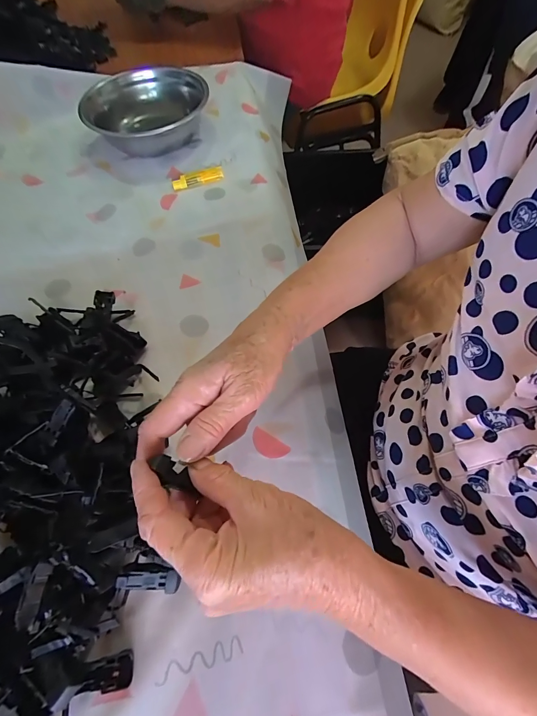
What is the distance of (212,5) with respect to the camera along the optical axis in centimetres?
73.0

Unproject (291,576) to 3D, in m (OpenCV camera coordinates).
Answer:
(0.012, 0.112, 0.169)

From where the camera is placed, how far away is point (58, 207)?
0.51m

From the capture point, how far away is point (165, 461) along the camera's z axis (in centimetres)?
21.0

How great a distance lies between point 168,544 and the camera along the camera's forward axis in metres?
0.17

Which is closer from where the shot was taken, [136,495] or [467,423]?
[136,495]

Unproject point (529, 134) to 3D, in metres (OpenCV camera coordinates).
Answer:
(0.168, -0.143, 0.213)

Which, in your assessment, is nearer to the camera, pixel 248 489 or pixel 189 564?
pixel 189 564

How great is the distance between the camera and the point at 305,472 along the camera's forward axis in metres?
0.32

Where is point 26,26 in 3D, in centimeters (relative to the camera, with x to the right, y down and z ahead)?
(-51.7, -70.8, 70.8)

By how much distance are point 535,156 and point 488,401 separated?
165 millimetres

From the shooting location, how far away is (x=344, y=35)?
2.729 ft

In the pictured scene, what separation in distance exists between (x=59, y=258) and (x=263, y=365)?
1.263ft

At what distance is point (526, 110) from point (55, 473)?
436mm

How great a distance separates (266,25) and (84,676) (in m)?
1.05

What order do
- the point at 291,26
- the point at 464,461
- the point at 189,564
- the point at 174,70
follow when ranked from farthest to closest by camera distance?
the point at 291,26
the point at 174,70
the point at 464,461
the point at 189,564

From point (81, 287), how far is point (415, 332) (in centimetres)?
68.2

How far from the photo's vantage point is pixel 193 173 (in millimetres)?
508

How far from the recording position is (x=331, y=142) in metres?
1.02

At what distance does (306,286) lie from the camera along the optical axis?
0.886ft

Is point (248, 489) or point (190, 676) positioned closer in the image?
point (248, 489)

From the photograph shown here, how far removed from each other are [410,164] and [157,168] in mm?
445

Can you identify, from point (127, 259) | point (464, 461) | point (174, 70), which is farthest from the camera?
point (174, 70)
